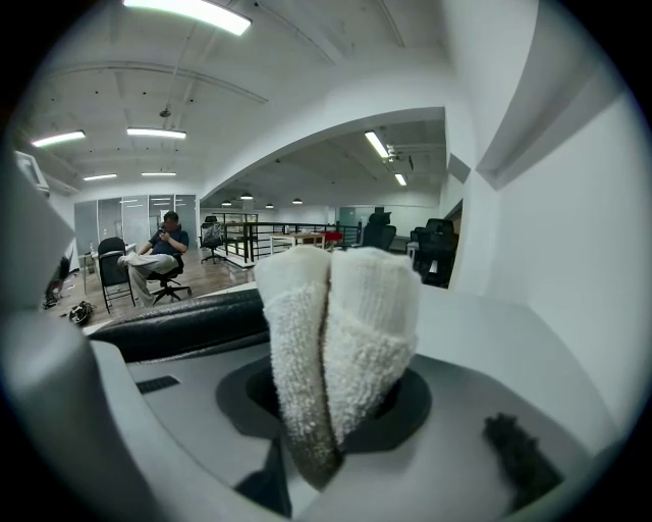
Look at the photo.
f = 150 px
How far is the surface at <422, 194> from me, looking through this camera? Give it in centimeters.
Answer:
About 450.6 centimeters.
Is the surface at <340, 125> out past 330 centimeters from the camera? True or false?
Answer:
false
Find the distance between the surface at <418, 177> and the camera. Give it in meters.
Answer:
That's 4.440 meters.
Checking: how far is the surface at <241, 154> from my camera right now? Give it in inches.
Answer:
About 104.4 inches.
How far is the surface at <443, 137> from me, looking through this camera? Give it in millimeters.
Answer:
Its depth is about 2176 millimeters.
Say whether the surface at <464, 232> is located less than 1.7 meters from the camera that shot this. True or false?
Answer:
true
